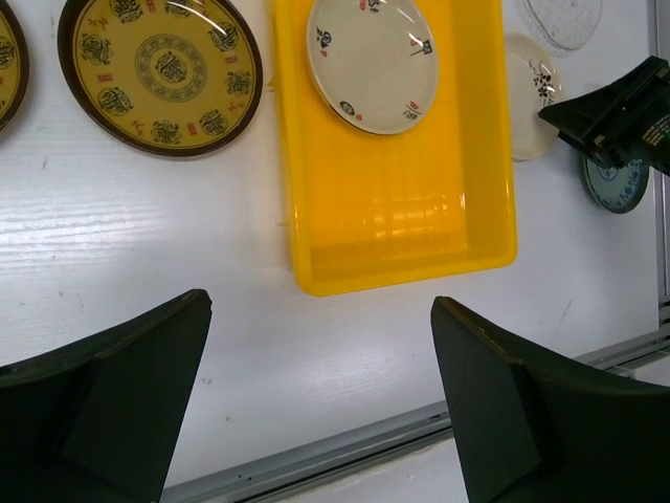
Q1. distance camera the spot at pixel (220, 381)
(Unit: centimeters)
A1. 35.9 cm

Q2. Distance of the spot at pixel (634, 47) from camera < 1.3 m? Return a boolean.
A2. True

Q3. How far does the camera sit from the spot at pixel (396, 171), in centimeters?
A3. 43.3 cm

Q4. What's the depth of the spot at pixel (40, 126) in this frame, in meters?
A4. 0.300 m

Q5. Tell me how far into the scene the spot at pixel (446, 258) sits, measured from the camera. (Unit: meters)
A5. 0.430 m

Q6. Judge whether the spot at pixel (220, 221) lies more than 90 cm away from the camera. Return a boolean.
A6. False

